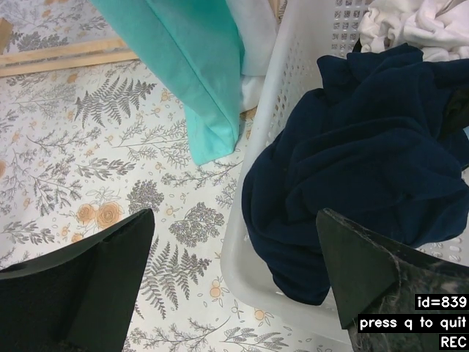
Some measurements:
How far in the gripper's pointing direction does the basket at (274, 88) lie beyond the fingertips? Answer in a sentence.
Looking down the gripper's axis, the fingertips are behind the basket at (274, 88) by 0.175 m.
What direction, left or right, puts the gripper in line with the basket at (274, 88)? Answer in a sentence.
To bring the tool in line with the basket at (274, 88), nudge it right.
